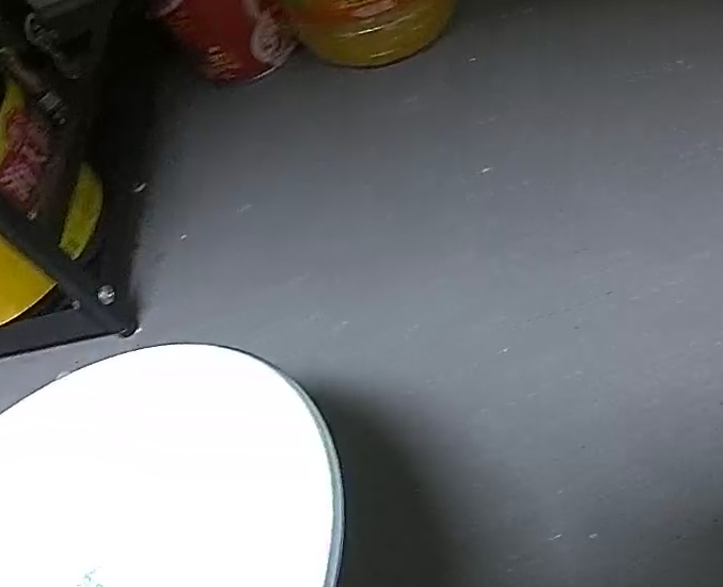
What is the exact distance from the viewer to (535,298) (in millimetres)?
282

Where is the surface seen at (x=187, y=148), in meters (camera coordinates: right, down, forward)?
(-0.085, -0.074, 0.387)

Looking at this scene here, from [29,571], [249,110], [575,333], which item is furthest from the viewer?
[249,110]

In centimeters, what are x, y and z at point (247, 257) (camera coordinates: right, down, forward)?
(-4.8, -1.6, 33.5)

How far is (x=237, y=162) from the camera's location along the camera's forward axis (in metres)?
0.37

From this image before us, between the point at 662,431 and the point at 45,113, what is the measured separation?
0.28 m

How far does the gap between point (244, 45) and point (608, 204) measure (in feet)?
0.63

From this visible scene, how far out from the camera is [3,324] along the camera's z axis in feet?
1.07

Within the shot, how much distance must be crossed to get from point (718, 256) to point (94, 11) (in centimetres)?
34.3

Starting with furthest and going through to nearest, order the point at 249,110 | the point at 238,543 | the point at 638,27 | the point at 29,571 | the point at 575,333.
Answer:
the point at 249,110 → the point at 638,27 → the point at 575,333 → the point at 29,571 → the point at 238,543

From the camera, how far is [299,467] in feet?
0.52

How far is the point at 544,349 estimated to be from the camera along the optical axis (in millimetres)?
271

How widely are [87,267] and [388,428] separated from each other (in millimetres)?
148

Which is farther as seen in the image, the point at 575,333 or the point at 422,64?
the point at 422,64

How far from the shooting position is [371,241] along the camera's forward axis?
31.8 centimetres

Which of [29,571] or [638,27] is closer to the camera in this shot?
[29,571]

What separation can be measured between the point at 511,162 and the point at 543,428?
11.6 centimetres

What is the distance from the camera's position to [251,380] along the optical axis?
0.18 metres

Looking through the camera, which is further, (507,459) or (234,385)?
(507,459)

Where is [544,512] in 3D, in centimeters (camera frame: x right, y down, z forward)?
(5.8, 6.7, 24.0)

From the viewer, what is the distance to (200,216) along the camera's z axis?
0.36 m

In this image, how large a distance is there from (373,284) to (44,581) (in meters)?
0.17

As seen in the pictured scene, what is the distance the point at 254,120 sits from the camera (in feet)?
1.25
